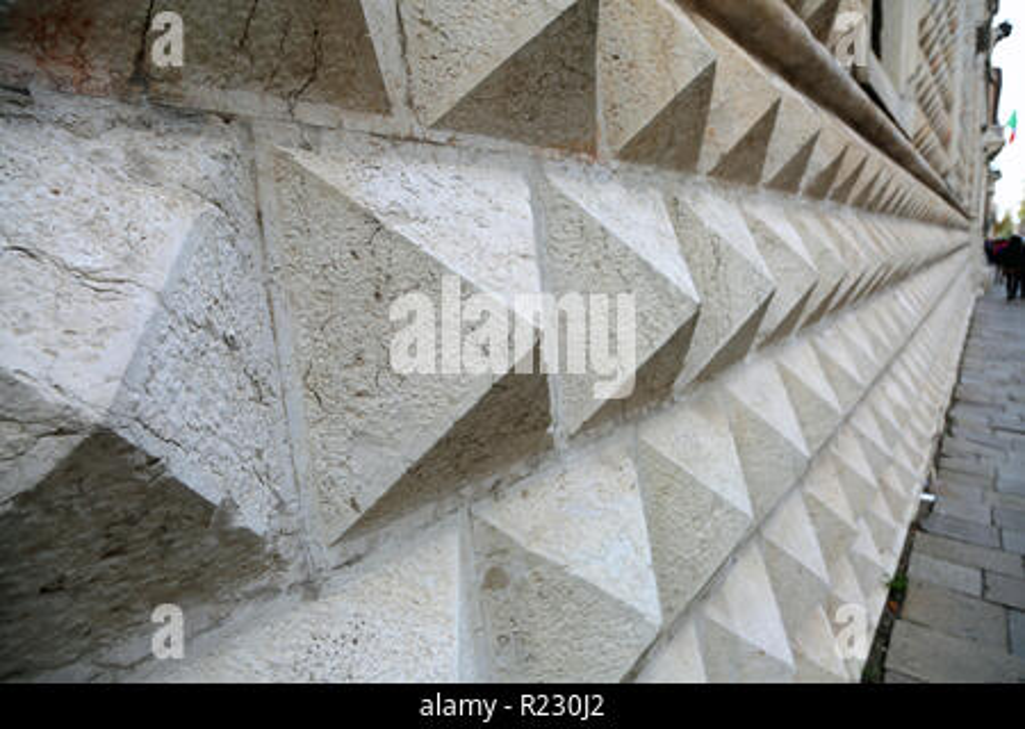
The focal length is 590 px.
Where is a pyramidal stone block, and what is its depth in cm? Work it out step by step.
Location: (358, 295)
Edges: (390, 153), (413, 509)
Span in the image = √((413 − 390)² + (509 − 153)²) = 357 px
Actual span ≈ 40.0 cm
Distance from the camera = focal length × actual span ÷ span in the image = 590 × 40.0 ÷ 357 = 66.1 cm
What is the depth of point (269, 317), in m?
0.610
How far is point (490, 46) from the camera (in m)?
0.752
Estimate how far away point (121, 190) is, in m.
0.511
